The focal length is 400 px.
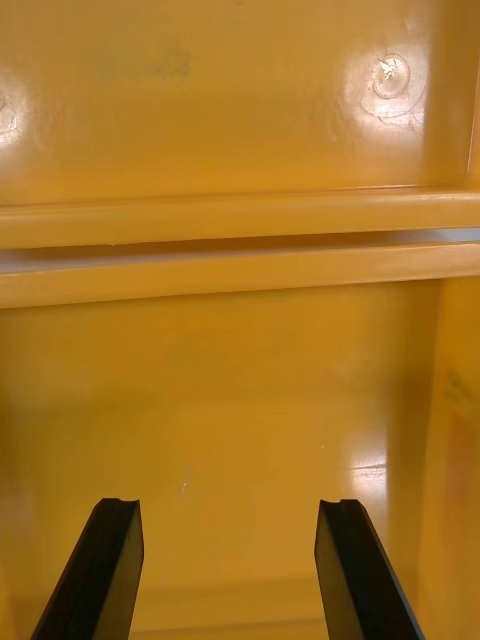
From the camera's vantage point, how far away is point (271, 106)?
0.680 feet

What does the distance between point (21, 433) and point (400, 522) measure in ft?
0.88

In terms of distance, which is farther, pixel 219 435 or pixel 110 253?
pixel 219 435

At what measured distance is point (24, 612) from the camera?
0.29m

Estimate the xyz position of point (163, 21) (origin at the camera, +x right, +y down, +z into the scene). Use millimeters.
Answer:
(-34, -149, 195)

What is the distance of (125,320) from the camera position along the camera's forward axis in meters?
0.23

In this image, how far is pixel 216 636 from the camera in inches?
11.58

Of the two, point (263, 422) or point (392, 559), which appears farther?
point (392, 559)

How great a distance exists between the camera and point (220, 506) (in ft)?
0.89

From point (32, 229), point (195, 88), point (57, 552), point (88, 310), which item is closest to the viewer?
point (32, 229)

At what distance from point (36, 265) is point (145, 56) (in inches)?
4.81

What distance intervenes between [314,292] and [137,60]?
0.15m

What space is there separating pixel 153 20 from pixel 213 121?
5.5 cm

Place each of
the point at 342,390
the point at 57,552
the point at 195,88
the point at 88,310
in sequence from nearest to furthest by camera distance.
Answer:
1. the point at 195,88
2. the point at 88,310
3. the point at 342,390
4. the point at 57,552

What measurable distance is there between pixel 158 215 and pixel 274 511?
0.721 feet

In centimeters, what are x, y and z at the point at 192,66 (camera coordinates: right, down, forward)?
(-2.0, -13.0, 20.0)

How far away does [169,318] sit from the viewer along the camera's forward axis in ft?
0.77

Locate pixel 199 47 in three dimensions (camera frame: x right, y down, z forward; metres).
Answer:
(-0.016, -0.138, 0.198)

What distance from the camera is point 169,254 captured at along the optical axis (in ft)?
0.54

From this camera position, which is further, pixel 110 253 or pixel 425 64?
pixel 425 64

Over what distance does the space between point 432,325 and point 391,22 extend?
16.7 cm

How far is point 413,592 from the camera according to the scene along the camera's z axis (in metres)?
0.30

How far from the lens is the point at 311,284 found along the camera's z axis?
170 millimetres
